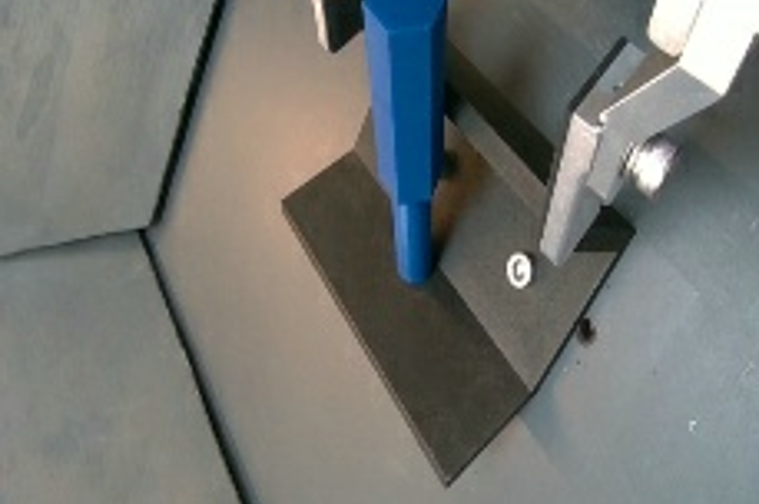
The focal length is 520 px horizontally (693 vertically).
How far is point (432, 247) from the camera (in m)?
0.219
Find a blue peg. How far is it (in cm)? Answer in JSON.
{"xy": [406, 8], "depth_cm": 13.4}
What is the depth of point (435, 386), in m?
0.192
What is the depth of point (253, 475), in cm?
31.1
